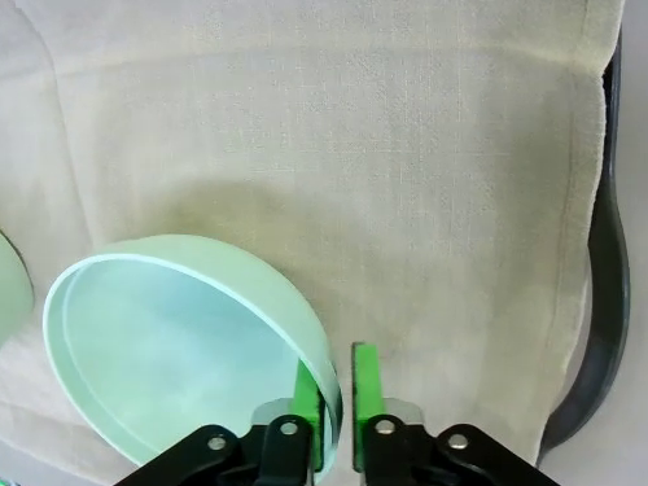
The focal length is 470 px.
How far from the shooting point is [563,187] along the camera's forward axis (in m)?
0.13

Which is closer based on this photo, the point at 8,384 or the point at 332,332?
the point at 332,332

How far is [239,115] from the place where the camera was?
15.4cm

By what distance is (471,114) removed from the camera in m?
0.14

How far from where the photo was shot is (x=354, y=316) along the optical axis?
178 mm

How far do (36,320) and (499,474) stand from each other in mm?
250

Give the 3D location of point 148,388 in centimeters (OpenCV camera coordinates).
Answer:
(-7.0, 5.8, 17.3)

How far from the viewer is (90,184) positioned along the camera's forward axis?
179mm

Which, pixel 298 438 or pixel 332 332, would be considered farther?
pixel 332 332

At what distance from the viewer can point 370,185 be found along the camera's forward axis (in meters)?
0.15

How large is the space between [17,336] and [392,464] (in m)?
0.26

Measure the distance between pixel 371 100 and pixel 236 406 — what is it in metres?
0.12

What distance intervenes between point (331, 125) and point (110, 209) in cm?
10.0

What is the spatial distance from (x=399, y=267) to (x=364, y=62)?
7.1cm

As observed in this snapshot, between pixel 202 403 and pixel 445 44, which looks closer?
pixel 445 44

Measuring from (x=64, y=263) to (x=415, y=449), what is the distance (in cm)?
18.4

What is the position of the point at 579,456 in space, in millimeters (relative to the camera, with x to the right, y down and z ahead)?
(132, 111, 201)

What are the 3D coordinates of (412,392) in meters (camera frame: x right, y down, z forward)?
(0.037, 0.062, 0.188)

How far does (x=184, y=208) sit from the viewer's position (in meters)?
0.17

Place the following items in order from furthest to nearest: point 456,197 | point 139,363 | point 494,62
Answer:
point 139,363
point 456,197
point 494,62

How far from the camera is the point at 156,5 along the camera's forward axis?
0.14 m

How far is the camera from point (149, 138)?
0.16m

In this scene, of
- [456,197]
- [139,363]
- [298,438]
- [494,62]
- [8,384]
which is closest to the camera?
[298,438]
